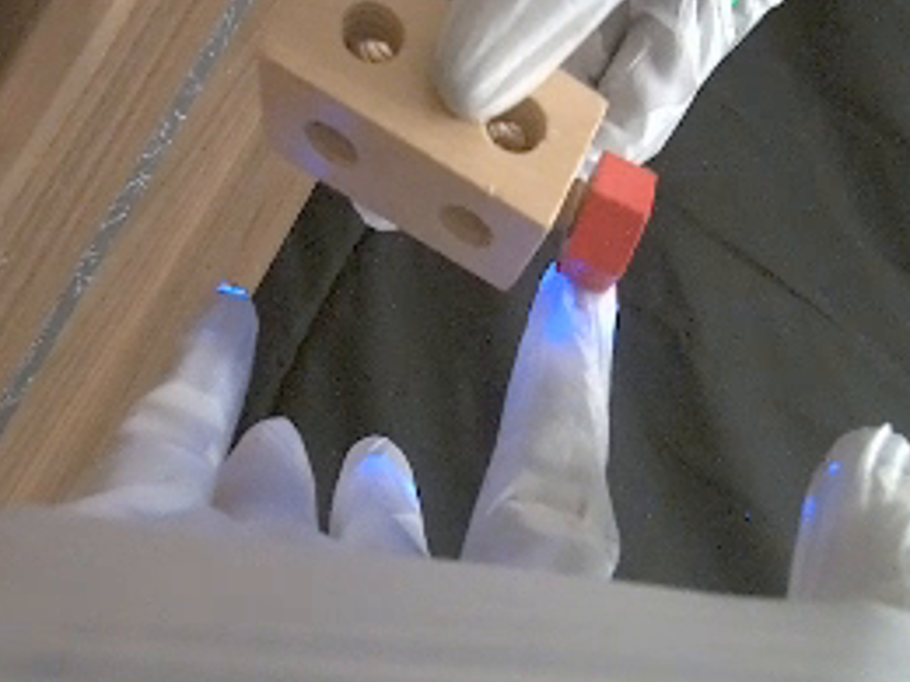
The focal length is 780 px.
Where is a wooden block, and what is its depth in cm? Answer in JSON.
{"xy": [428, 134], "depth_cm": 13.5}
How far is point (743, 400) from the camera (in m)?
0.677
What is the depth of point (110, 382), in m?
0.455
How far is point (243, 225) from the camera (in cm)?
53.6
